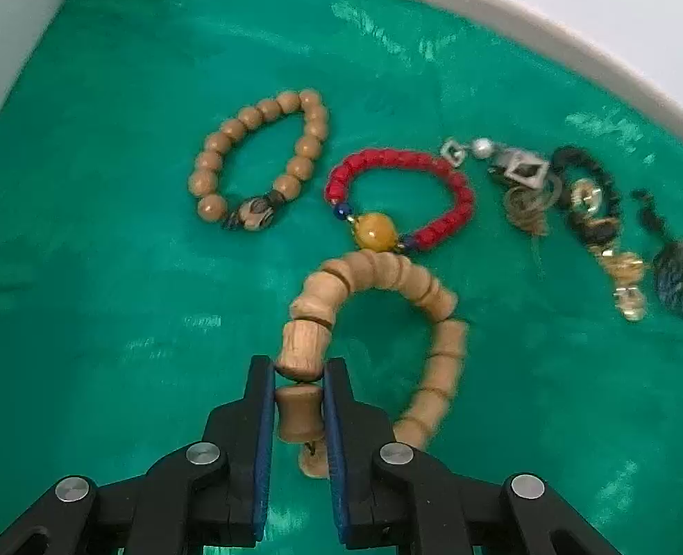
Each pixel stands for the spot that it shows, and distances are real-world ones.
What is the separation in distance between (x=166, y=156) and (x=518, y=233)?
0.18m

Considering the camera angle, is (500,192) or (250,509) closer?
(250,509)

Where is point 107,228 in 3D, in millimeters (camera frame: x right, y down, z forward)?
(-95, -20, 156)

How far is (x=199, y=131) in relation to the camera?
0.593ft

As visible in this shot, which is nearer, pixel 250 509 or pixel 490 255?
pixel 250 509

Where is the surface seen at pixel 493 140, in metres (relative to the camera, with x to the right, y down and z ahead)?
(0.092, -0.079, 0.235)

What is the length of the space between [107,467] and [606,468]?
247 mm

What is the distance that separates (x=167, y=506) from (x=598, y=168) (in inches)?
12.32

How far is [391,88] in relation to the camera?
0.22 m

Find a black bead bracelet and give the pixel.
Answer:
(587,199)

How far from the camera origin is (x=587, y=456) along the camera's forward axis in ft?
0.62

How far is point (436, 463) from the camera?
79mm

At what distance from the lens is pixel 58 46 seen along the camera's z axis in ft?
0.57

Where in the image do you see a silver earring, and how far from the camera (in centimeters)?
(507, 167), 21.6 centimeters

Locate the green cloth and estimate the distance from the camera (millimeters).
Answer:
[91,289], 147 millimeters

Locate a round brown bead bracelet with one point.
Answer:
(261, 160)

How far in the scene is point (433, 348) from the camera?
0.17 meters

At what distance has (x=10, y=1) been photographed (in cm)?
12.7

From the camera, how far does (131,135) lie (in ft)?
0.56

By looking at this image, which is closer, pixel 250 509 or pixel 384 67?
pixel 250 509

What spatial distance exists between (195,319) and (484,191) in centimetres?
16.0

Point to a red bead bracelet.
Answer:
[407, 192]
